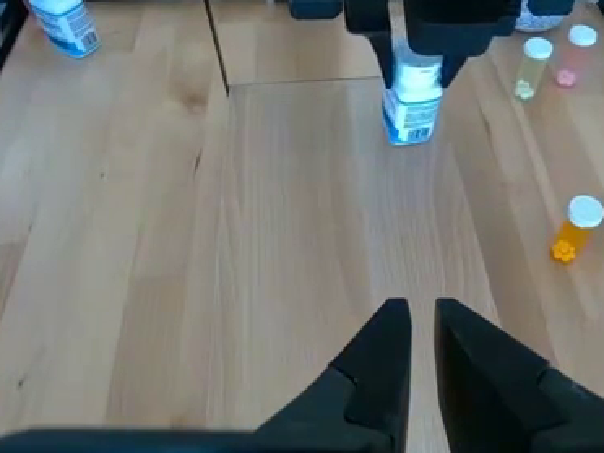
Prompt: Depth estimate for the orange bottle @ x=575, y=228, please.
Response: About 0.382 meters.

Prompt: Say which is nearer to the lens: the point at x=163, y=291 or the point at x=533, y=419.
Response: The point at x=533, y=419.

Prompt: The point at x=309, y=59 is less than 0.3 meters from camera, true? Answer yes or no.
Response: No.

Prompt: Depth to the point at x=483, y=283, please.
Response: About 0.369 meters.

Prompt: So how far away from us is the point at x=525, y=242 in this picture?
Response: About 0.437 meters.

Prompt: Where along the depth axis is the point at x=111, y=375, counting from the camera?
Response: About 0.401 meters.

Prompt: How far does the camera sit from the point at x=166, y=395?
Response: About 0.387 meters.

